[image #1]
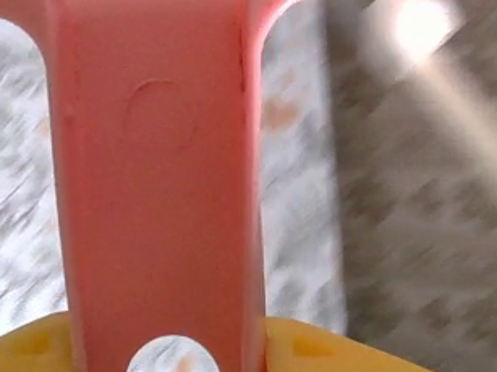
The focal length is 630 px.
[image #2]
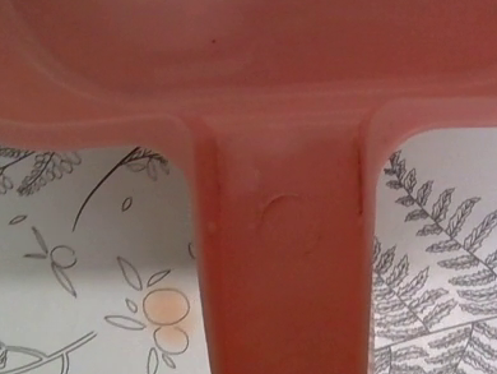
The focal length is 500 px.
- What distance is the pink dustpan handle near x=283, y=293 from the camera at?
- 69 mm
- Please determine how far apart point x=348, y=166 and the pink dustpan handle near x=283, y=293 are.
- 20 mm
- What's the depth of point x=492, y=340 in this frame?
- 127 mm
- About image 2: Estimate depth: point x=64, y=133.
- 70 mm
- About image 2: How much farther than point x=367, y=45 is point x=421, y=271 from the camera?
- 26 mm
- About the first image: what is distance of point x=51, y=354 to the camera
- 78 mm
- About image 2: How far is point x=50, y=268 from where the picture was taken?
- 138 mm
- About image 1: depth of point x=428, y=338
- 822 mm
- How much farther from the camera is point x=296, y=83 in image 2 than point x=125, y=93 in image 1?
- 29 mm
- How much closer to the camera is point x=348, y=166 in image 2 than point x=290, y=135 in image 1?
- 647 mm
